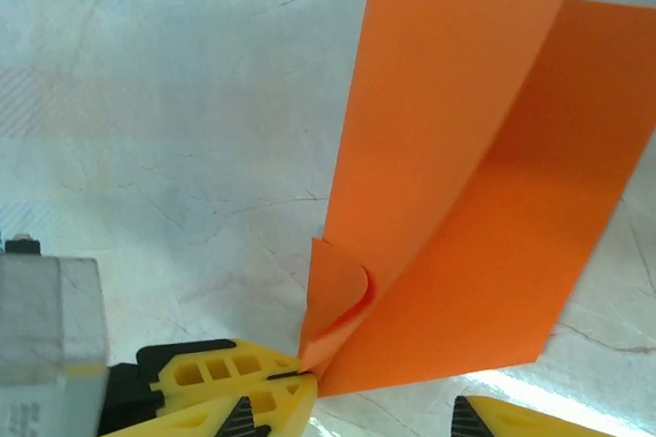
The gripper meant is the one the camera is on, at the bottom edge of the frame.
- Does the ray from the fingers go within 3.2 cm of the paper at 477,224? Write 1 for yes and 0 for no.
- 0
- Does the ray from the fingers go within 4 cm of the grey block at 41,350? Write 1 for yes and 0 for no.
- 0
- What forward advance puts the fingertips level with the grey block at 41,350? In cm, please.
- About 1.1 cm, forward only.
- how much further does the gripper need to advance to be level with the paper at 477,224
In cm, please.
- 6.5 cm from the fingertips.
